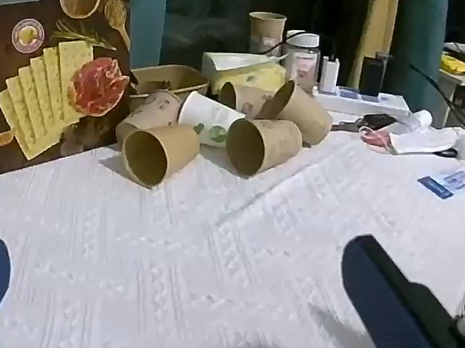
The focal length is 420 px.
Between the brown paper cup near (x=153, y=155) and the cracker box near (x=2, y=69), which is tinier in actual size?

the brown paper cup

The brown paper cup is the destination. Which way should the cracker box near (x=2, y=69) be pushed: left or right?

right

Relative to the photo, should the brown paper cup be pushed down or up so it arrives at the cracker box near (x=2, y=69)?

up

